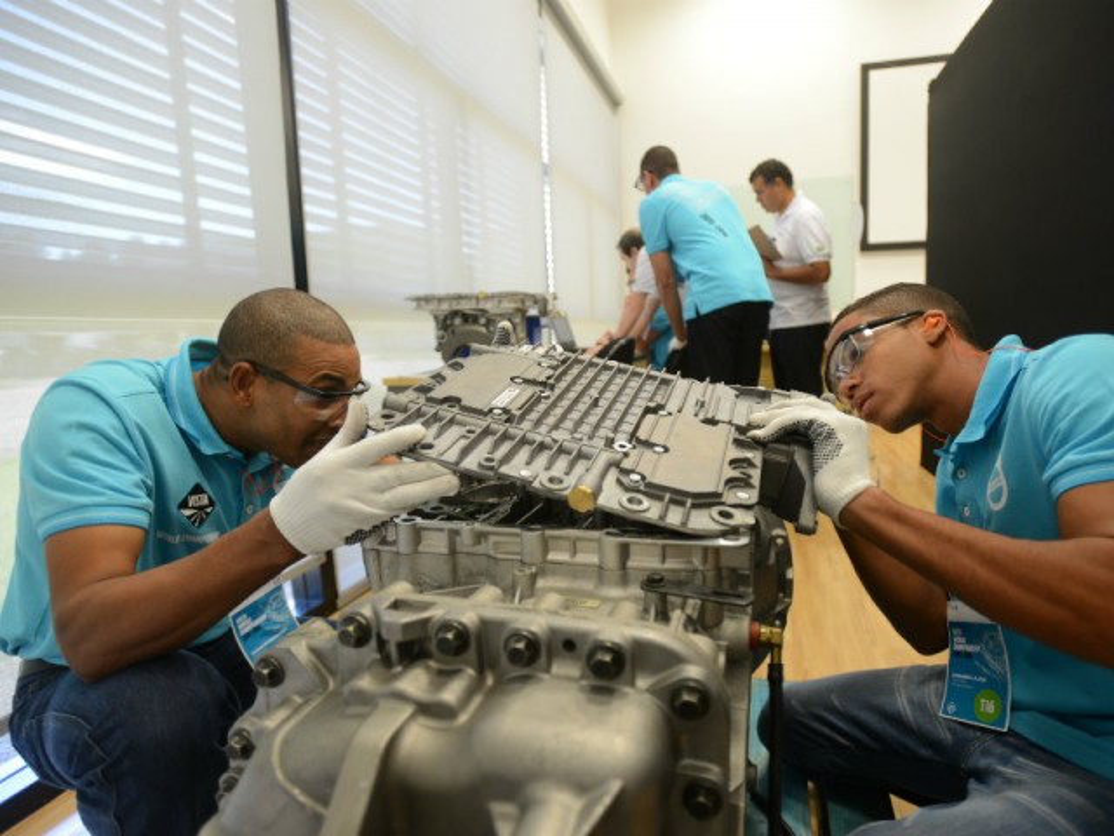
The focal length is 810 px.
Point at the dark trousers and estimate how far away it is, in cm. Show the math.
Location: (728, 343)
Edge pixels: (697, 378), (766, 303)
Size in the image = √((766 - 697)² + (378 - 303)²) = 102 px
Physical size ≈ 32.2 cm
Distance = focal length × physical size / size in the image = 810 × 32.2 / 102 = 255.7 cm
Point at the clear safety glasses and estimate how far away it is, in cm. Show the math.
Location: (312, 394)
Edge pixels: (244, 361), (347, 403)
Size in the image = √((347 - 244)² + (403 - 361)²) = 111 px
Physical size ≈ 14.0 cm
Distance = focal length × physical size / size in the image = 810 × 14.0 / 111 = 102.2 cm
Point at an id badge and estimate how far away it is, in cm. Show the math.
Location: (975, 669)
Edge pixels: (966, 605), (984, 727)
Size in the image = √((984 - 966)² + (727 - 605)²) = 123 px
Physical size ≈ 14.0 cm
Distance = focal length × physical size / size in the image = 810 × 14.0 / 123 = 92.2 cm
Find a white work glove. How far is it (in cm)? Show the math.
Location: (355, 486)
Edge pixels: (275, 525), (423, 434)
Size in the image = √((423 - 275)² + (525 - 434)²) = 174 px
Physical size ≈ 17.6 cm
Distance = focal length × physical size / size in the image = 810 × 17.6 / 174 = 81.9 cm
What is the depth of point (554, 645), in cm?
61.0
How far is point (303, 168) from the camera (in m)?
1.825
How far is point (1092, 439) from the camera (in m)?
0.770
